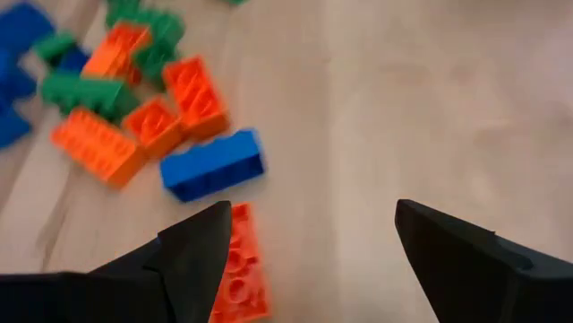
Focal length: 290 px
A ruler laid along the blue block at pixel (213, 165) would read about 0.066 metres.
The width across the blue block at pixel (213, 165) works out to 0.035 metres.
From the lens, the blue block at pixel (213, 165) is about 0.186 metres away.
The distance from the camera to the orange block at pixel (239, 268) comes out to 0.166 metres.
